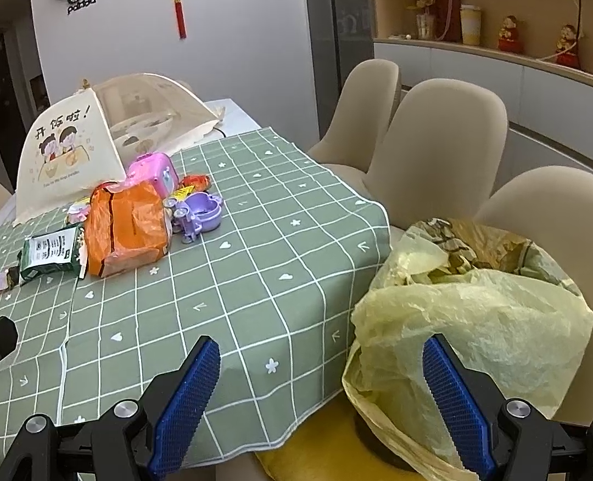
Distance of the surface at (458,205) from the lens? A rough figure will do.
715 mm.
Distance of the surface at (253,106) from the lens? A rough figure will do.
2184 mm.
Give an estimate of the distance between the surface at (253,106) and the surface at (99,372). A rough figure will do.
2179 mm.
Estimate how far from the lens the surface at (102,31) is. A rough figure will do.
1557 mm.
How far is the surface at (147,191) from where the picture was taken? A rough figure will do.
459 mm.
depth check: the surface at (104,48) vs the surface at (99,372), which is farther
The surface at (104,48).
